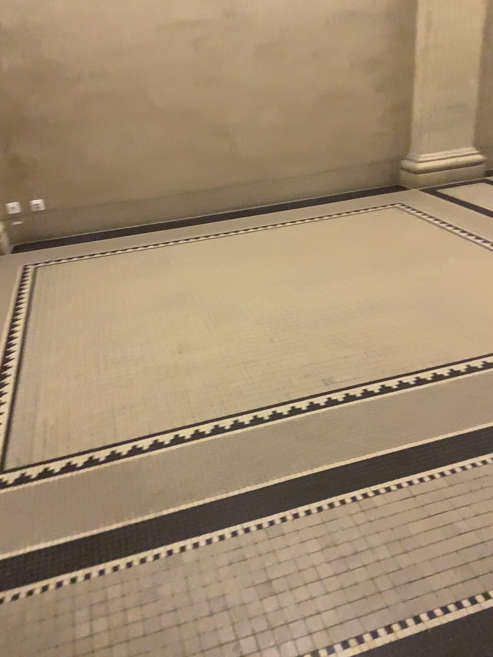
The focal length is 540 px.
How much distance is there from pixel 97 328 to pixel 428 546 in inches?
79.8

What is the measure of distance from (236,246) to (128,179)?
1222 millimetres

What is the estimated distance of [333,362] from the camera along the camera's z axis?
2459 millimetres

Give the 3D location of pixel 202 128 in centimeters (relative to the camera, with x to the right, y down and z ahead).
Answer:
(-35, -160, 451)

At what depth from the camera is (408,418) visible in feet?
6.80

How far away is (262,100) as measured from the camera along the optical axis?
4543 mm

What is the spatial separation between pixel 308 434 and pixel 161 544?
68cm

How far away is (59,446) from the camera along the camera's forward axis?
6.84 ft

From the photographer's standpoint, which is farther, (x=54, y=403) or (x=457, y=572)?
(x=54, y=403)

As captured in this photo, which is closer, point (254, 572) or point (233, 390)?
point (254, 572)

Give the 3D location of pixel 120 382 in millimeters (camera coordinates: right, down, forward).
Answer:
(-564, 276, 2459)

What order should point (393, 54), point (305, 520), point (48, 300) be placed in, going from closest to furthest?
point (305, 520) → point (48, 300) → point (393, 54)

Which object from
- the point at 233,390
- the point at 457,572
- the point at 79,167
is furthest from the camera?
the point at 79,167

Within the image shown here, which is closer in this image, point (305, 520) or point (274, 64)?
point (305, 520)

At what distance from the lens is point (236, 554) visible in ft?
5.19

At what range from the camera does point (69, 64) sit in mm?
4047

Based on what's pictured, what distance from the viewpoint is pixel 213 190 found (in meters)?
4.75

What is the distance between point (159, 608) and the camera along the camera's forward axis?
57.0 inches

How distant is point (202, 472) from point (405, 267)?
207cm

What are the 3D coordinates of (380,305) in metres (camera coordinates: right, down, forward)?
(0.73, -0.09, 2.93)

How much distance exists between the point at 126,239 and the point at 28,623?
3317 millimetres

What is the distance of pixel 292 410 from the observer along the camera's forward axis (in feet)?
7.14

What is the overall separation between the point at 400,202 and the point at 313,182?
32.0 inches
